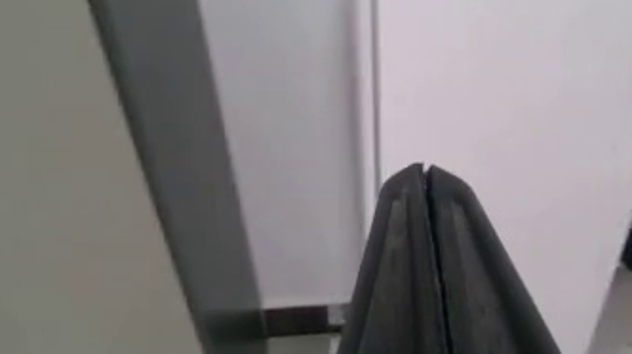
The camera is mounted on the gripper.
[INFO] the white cabinet at <532, 90> depth (from camera): 45.3 cm
[INFO] greater camera distance (the spot at pixel <594, 216>, the spot at pixel <246, 71>): The spot at pixel <246, 71>
[INFO] straight-line distance the white cabinet at <532, 90> to the spot at pixel <280, 155>: 42.1 cm
